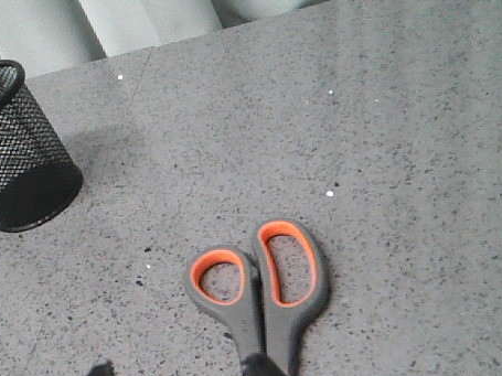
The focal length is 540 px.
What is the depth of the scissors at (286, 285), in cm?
28.8
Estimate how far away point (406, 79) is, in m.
0.38
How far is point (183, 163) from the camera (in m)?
0.41
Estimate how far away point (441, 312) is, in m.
0.25
